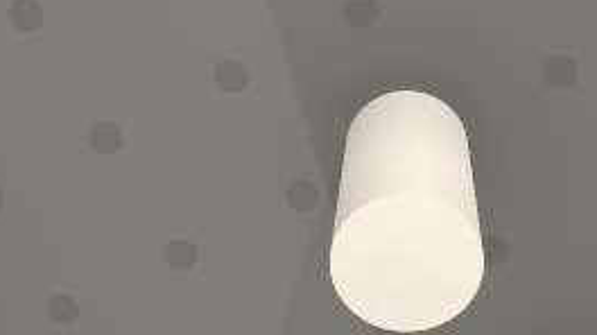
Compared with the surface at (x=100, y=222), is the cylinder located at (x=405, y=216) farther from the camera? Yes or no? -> No.
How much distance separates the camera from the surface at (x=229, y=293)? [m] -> 0.312 metres.
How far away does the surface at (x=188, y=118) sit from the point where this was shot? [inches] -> 11.5 inches.
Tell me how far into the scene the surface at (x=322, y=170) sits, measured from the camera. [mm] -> 295 millimetres.
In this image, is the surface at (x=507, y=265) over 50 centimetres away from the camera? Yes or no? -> No.
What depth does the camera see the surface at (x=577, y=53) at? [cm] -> 27.6 centimetres.
